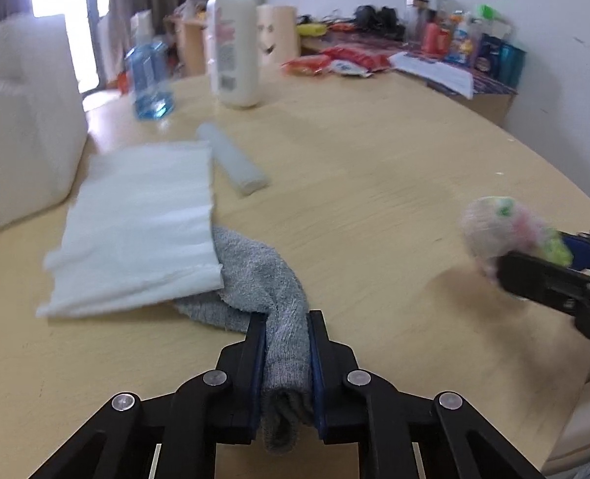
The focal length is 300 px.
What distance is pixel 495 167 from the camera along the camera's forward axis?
0.274 meters

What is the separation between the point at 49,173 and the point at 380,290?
24.8 centimetres

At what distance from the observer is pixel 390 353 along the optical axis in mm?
131

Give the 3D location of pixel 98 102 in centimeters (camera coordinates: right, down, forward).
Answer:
(-199.9, -142.4, 237.7)

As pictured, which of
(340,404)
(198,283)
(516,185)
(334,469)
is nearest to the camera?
(340,404)

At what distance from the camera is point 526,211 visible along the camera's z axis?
9.8 cm

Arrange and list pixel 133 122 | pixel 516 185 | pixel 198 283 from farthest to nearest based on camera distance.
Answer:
pixel 133 122 → pixel 516 185 → pixel 198 283

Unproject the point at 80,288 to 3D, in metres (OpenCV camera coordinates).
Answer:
(-0.122, 0.028, 0.138)

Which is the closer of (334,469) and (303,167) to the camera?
(334,469)

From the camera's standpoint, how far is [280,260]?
132 mm

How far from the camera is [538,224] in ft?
0.322

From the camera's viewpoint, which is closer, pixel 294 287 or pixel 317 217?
pixel 294 287

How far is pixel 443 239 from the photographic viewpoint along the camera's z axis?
0.187 metres

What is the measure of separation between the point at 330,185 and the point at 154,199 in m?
0.128

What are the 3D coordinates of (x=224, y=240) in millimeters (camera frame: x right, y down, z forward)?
(-34, 1, 142)

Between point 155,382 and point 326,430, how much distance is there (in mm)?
88

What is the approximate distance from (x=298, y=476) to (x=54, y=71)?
325 mm

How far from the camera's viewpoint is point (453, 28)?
74.9 cm

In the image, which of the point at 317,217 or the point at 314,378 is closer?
the point at 314,378

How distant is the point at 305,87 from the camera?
380 mm

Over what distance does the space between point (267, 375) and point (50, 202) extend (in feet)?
0.748

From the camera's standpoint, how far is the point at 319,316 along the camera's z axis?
11.3cm

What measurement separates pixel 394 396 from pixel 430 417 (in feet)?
0.039
